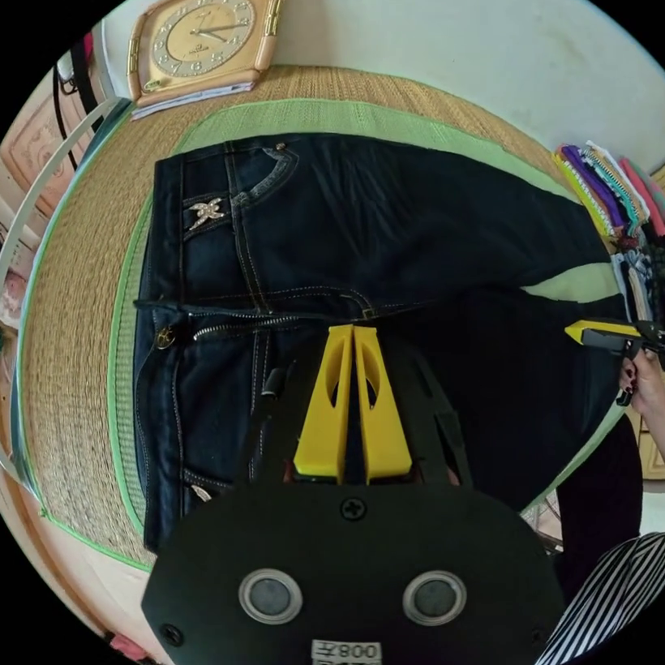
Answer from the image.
- depth reading for point <218, 425>: 5.6 inches.
- point <316, 423> to point <512, 336> dist: 8.7 inches.
- true distance point <355, 231> to point <456, 322>: 4.7 inches.
- point <314, 170> z distance from camera: 8.0 inches.
- point <415, 334> camera depth: 6.9 inches.
- depth at point <355, 231>: 7.5 inches.
- point <512, 336> depth from viewpoint: 7.3 inches.
- camera range to point <456, 322>: 7.1 inches.
